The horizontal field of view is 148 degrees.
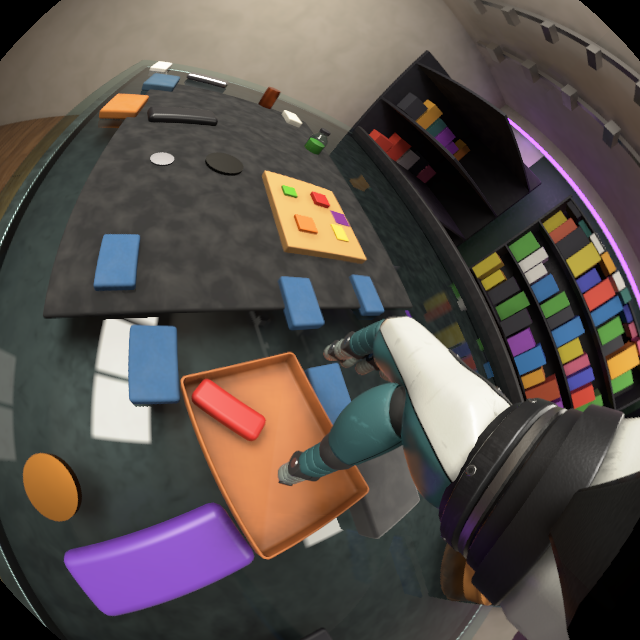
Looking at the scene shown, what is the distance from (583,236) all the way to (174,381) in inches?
136.62

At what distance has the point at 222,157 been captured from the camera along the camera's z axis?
0.474 metres

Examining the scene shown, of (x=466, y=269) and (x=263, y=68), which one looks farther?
(x=263, y=68)

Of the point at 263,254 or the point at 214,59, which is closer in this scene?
the point at 263,254

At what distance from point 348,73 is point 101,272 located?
3.402 metres

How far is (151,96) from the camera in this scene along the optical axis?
0.452 m

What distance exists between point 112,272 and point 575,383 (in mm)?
3577

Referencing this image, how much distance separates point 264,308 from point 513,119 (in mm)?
5162

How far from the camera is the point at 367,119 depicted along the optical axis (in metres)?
2.260

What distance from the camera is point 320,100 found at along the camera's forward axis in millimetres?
2233

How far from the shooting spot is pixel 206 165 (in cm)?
44.3

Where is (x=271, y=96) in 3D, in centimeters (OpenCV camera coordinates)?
(-21.9, -101.1, 78.5)

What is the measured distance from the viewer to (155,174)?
13.90 inches

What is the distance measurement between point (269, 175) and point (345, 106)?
3.097 m

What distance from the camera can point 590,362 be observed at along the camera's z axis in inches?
66.57

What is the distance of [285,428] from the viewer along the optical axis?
0.963ft

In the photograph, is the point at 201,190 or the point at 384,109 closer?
the point at 201,190

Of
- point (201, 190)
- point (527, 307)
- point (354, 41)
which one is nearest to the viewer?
point (201, 190)

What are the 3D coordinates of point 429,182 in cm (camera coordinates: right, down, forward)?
(176.7, -221.8, 331.2)

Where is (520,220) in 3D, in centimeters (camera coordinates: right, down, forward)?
(305.0, -151.3, 269.2)

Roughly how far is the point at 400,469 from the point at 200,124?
955 mm

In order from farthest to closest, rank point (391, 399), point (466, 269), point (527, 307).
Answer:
point (527, 307) > point (466, 269) > point (391, 399)

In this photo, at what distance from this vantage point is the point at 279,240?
0.461 m
